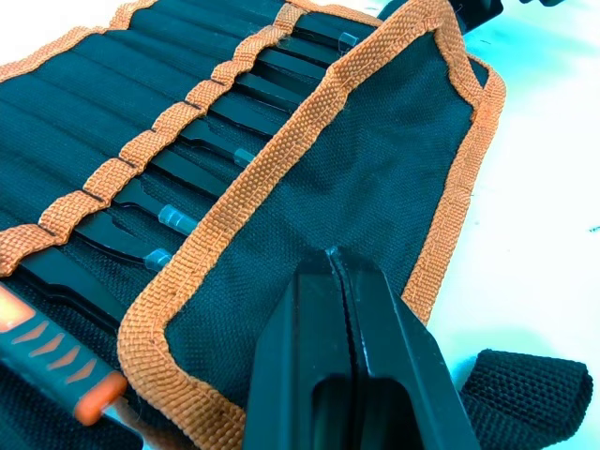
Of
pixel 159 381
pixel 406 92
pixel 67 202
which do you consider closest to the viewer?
pixel 159 381

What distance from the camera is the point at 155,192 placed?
11.0cm

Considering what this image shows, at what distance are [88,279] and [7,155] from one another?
5.6 centimetres

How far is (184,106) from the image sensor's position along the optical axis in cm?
12.7

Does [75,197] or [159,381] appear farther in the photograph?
[75,197]

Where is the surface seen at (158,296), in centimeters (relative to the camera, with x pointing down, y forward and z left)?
(1.7, 8.6, 3.3)

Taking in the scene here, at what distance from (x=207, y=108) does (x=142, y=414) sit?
0.095 meters

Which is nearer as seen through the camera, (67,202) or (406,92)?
(67,202)

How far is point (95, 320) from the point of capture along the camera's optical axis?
0.086m

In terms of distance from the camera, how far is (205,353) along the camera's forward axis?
80 mm

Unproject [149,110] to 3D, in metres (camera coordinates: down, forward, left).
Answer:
(-0.039, 0.126, 0.052)

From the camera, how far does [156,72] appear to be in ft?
0.450

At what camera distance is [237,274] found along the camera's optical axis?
0.094m

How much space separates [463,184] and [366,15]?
92mm

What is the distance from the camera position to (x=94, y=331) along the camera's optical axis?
0.282ft

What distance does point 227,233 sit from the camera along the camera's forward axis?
0.100 m

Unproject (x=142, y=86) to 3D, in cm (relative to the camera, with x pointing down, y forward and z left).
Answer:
(-5.0, 13.3, 5.7)

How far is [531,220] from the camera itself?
0.116 meters

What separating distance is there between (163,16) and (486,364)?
0.173m

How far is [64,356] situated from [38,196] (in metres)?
0.054

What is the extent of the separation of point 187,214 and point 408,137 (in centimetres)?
7.9

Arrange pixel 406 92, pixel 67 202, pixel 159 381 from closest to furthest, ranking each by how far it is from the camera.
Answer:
pixel 159 381 → pixel 67 202 → pixel 406 92
